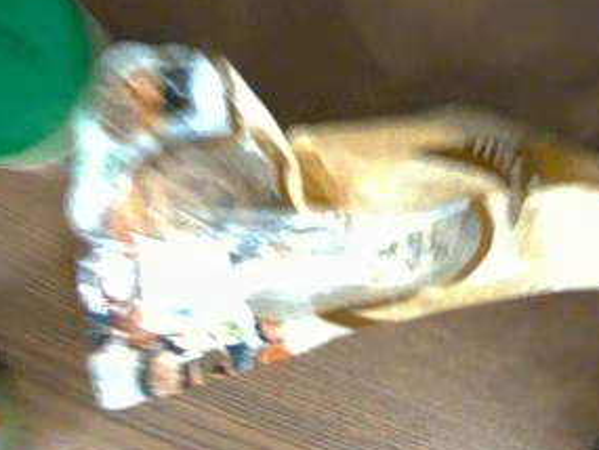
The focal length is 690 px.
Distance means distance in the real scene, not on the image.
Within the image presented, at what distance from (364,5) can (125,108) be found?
11.6 cm

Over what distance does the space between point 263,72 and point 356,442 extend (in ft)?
0.533

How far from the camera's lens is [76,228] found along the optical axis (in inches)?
11.50

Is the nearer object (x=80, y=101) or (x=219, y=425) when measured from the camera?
(x=80, y=101)

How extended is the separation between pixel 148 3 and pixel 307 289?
141mm

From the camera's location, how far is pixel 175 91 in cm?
24.0

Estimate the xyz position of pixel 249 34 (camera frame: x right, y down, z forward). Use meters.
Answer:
(-0.022, -0.081, 0.292)

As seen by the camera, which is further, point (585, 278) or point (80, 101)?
point (585, 278)

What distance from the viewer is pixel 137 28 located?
292 mm

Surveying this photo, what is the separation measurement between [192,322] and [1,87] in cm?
11.3

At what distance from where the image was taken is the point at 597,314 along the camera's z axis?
0.956 feet

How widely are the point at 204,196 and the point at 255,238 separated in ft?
0.077

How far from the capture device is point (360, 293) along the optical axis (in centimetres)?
26.8

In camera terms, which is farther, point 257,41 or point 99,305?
point 257,41

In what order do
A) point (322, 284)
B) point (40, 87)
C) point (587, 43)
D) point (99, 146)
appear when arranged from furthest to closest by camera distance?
point (587, 43) > point (322, 284) > point (99, 146) > point (40, 87)

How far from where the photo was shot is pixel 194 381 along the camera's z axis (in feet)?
0.915

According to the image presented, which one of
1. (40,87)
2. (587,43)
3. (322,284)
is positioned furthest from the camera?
(587,43)

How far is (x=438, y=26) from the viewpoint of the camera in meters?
0.292

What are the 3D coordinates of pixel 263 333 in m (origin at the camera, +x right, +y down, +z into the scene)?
(-0.015, 0.044, 0.280)

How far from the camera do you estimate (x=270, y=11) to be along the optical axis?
11.50 inches

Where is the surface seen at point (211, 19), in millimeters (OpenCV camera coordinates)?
(-38, -88, 292)

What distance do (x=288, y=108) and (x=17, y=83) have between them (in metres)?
0.116

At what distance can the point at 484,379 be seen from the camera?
29.1 centimetres
